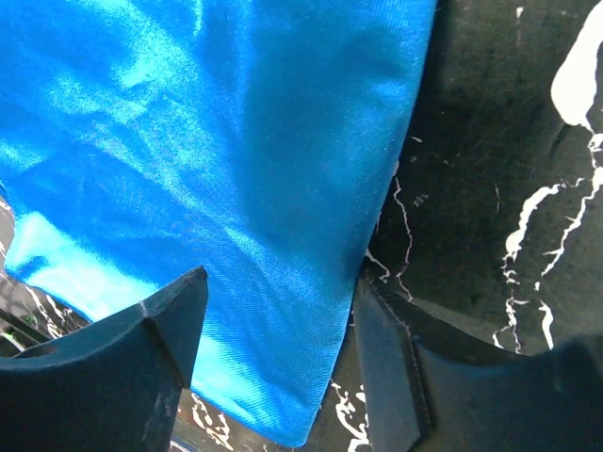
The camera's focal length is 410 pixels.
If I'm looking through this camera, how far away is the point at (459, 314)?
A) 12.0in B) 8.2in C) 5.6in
C)
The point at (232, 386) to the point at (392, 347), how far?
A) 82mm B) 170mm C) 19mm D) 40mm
B)
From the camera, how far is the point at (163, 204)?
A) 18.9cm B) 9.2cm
A)
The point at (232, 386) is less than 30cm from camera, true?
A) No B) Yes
B)
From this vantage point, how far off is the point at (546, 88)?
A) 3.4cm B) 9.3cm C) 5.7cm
B)
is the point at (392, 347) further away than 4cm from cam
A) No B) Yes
B)
